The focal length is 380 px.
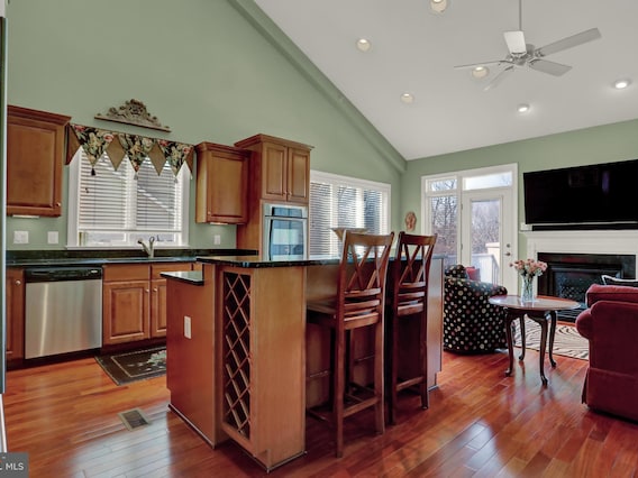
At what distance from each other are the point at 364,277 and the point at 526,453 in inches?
50.8

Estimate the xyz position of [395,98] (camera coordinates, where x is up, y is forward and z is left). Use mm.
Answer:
(2293, 6220, -1246)

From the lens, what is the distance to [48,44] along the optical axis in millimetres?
3814

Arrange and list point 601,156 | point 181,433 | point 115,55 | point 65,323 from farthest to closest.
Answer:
point 601,156
point 115,55
point 65,323
point 181,433

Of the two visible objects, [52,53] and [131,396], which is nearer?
[131,396]

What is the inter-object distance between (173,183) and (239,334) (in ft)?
11.1

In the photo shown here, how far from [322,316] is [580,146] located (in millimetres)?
5693

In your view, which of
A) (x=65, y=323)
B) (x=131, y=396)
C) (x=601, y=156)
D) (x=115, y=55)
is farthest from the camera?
(x=601, y=156)

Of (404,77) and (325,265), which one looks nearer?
(325,265)

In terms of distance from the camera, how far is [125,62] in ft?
14.1

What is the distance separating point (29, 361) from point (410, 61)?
568 cm

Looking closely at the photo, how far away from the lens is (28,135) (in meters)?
3.46

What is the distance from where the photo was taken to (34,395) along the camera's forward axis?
273 cm

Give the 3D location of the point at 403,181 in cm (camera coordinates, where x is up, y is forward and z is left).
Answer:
(120, 796, -176)

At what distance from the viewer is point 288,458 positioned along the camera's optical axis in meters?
1.98

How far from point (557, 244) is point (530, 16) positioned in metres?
3.32

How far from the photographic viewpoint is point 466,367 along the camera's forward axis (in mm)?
3530

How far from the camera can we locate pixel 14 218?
3.66 meters

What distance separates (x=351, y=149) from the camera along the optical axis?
6.90m

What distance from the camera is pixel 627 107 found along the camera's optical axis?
5.23 meters

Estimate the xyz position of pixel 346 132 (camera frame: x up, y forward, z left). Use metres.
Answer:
(1.89, 6.80, -0.48)

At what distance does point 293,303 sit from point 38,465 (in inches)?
59.7

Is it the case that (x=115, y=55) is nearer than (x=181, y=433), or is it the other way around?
(x=181, y=433)
